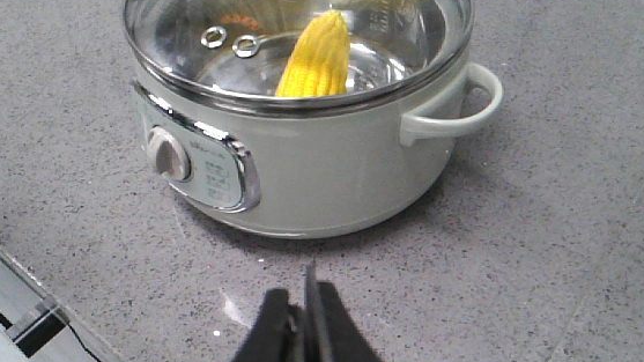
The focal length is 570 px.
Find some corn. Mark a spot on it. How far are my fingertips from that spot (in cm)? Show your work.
Where the fingertips would meet: pixel (305, 330), depth ≈ 11.7 cm
Corn: pixel (316, 71), depth ≈ 41.7 cm
Forward = object depth − fingertip depth = 41.7 − 11.7 = 30.0 cm
Right of the fingertips ≈ 1.5 cm
Down from the fingertips ≈ -10.7 cm
Straight-line distance = √(forward² + right² + down²) = √(30.0² + 1.5² + (-10.7)²) = 31.9 cm
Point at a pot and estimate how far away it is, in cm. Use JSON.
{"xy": [280, 167], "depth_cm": 34.7}
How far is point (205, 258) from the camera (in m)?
0.420
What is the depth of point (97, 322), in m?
0.388
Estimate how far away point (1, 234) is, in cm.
44.5
